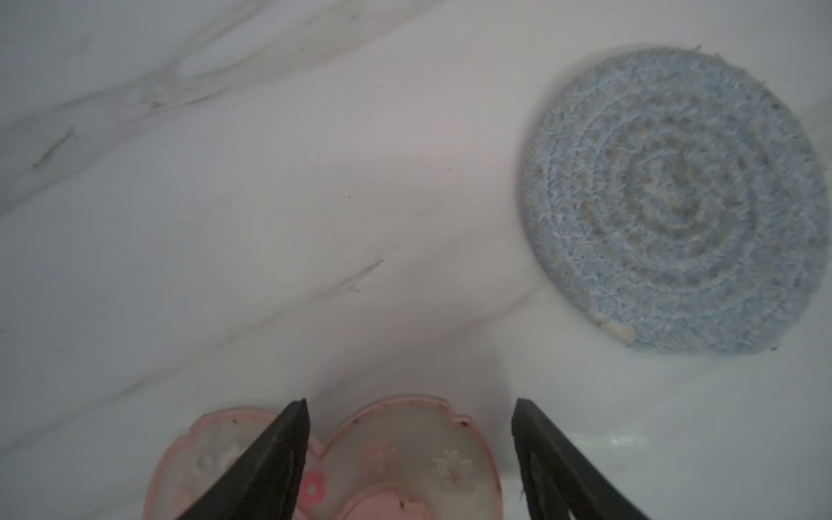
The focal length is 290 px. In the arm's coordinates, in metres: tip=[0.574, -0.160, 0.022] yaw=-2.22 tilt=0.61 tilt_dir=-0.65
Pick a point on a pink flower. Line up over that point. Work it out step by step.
Pink flower: pixel (405, 450)
Where the gripper would land: (412, 410)
Offset right in the image ≈ -0.002 m
Offset up in the image ≈ -0.012 m
Image right, in the arm's axes = (cos(yaw), sin(yaw)) = (cos(-2.22), sin(-2.22)) = (-0.605, -0.797)
Image up, in the arm's axes = (-sin(yaw), cos(yaw)) = (0.797, -0.605)
Move = offset right × image right + offset up × image up = -0.002 × (-0.605, -0.797) + (-0.012) × (0.797, -0.605) = (-0.008, 0.009) m
Target = tip + move = (0.574, -0.160) + (-0.008, 0.009) = (0.566, -0.151) m
Distance to move = √((-0.008)² + 0.009²) = 0.012 m
Lined up to begin with (within 0.02 m)? 0.012 < 0.02, so yes
